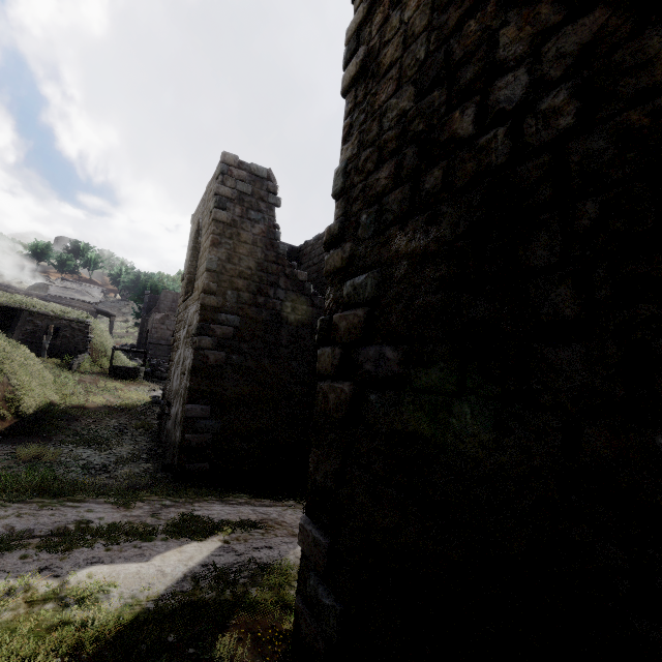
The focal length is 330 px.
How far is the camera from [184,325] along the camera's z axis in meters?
12.7

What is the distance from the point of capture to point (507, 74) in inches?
98.5

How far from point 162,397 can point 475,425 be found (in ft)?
50.1

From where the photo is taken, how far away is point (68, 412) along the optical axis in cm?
1391

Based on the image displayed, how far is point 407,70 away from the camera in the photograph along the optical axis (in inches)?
143

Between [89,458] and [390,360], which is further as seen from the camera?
[89,458]

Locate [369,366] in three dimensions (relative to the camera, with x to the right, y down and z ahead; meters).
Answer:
(0.40, 0.37, 3.42)

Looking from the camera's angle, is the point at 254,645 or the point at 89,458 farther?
the point at 89,458

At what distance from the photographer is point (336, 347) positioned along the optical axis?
12.9 feet

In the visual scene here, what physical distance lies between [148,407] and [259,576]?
48.3 ft

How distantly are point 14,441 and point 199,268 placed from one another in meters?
7.82

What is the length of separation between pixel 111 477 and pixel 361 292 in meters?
9.24

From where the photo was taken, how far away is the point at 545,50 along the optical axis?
2264mm

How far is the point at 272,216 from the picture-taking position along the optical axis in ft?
38.7

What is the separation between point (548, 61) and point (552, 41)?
0.13 metres

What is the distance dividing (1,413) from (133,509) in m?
7.77

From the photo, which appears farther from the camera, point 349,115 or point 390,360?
point 349,115

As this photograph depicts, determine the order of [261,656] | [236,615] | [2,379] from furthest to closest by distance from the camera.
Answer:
[2,379], [236,615], [261,656]

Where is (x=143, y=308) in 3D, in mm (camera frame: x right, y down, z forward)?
(-26977, -3196, 47562)

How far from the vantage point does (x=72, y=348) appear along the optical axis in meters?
22.0

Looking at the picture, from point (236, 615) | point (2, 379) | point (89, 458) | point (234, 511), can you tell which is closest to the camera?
point (236, 615)

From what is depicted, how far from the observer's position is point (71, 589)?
4.30 meters

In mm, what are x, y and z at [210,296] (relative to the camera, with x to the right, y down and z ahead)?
(-3803, -1093, 10445)
